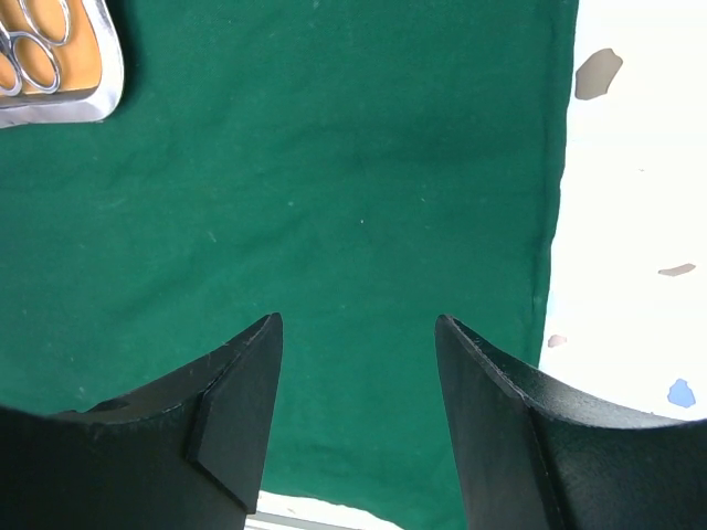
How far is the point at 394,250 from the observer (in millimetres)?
226

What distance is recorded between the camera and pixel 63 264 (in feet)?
1.00

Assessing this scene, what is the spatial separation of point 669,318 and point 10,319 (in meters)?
0.47

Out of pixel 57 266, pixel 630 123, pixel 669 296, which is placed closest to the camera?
pixel 630 123

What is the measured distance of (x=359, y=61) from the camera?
18.2 centimetres

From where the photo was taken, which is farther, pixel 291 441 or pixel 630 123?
pixel 291 441

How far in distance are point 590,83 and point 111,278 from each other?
0.999 feet

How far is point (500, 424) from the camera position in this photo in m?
0.08

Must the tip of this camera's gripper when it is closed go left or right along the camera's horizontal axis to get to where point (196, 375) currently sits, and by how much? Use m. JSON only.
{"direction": "left", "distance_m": 0.033}

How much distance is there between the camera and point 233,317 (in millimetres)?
285

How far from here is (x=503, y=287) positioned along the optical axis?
0.22 meters

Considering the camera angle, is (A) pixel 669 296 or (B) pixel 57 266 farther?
(B) pixel 57 266

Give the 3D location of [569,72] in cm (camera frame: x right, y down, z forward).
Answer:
(7.7, -7.5, 16.1)

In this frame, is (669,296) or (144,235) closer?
(669,296)

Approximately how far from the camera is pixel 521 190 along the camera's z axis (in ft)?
0.62

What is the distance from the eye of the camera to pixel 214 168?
0.23 m

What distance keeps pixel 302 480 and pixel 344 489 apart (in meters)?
0.04

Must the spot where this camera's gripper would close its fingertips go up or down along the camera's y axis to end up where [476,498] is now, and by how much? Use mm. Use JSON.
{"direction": "down", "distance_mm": 33}

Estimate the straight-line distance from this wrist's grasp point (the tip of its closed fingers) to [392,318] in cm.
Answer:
10.3

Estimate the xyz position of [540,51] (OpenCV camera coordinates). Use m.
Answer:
(0.067, -0.082, 0.161)

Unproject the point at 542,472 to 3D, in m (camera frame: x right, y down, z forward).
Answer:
(0.026, 0.029, 0.062)

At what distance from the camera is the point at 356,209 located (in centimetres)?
22.0

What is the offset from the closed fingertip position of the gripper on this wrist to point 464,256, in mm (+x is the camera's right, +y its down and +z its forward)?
(52, -25, 67)

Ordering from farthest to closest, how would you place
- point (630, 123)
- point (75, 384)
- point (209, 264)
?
point (75, 384), point (209, 264), point (630, 123)

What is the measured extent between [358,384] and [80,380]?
267mm

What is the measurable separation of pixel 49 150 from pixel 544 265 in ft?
0.93

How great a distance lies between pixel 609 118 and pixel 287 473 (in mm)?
328
